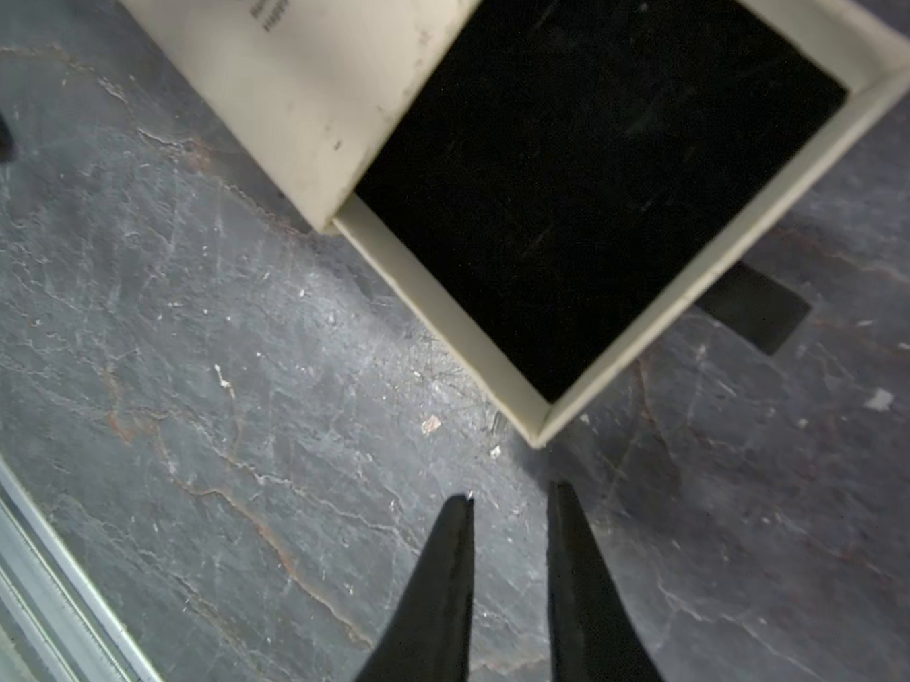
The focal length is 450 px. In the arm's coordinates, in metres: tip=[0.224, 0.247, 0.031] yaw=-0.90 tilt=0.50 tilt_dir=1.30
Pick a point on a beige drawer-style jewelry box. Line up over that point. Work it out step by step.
Beige drawer-style jewelry box: pixel (536, 83)
Where the gripper would land: (530, 481)
Error right in the picture ≈ 0.003 m
Error up in the picture ≈ 0.089 m
Picture right, in the arm's axes = (cos(yaw), sin(yaw)) = (cos(-0.90), sin(-0.90)) = (0.622, -0.783)
Picture up, in the arm's axes = (-sin(yaw), cos(yaw)) = (0.783, 0.622)
Move = error right × picture right + error up × picture up = 0.003 × (0.622, -0.783) + 0.089 × (0.783, 0.622) = (0.072, 0.053) m
Target = tip + move = (0.224, 0.247) + (0.072, 0.053) = (0.296, 0.300) m
Distance to move = √(0.072² + 0.053²) = 0.089 m
Lined up to begin with (within 0.02 m)? 0.089 ≥ 0.02, so no
